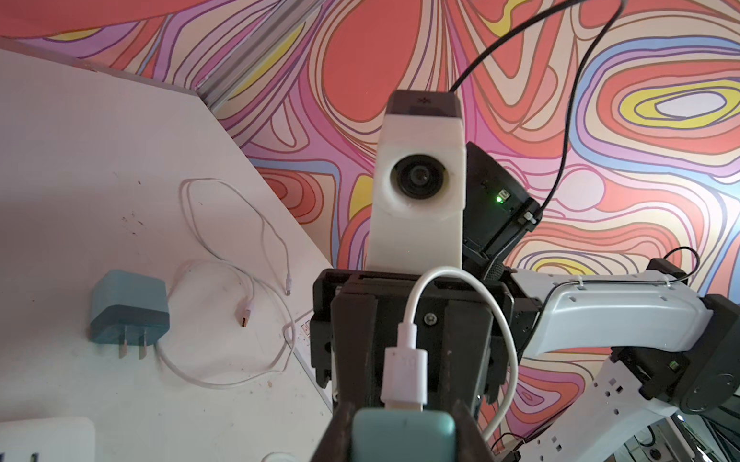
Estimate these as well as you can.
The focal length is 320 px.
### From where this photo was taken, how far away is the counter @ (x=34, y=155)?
About 285 mm from the camera.

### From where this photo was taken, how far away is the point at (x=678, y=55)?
About 539 mm from the camera.

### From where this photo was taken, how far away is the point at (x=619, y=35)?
About 550 mm from the camera.

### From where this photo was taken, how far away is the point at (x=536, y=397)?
About 728 mm from the camera.

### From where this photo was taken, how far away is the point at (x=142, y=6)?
About 435 mm from the camera.

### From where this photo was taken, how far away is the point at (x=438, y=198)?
About 140 mm from the camera.

